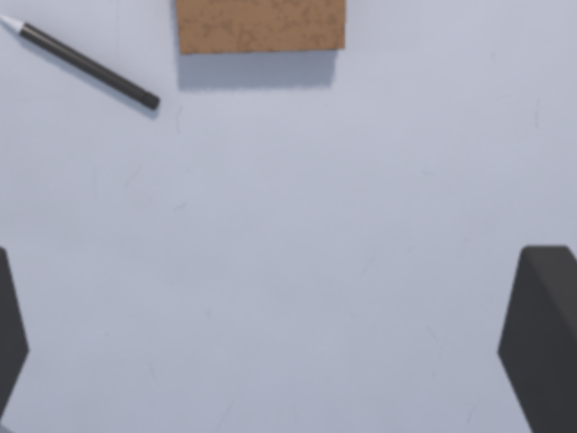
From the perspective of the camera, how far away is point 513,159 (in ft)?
1.155

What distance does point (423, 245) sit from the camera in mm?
379

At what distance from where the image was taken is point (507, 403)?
443 millimetres

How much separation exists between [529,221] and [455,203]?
4.2 cm

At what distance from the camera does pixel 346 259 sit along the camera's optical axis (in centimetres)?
38.3

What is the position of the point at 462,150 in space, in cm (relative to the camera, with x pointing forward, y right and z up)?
(34.9, 8.9, 3.4)

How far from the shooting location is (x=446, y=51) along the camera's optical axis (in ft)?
1.054

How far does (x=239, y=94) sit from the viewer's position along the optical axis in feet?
1.083

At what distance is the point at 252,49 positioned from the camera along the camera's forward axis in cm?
29.6

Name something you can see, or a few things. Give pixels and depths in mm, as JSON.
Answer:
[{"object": "pen", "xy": [83, 63], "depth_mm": 312}]

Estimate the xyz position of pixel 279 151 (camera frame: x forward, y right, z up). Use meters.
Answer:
(0.347, -0.005, 0.034)

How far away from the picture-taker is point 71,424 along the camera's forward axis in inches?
17.76
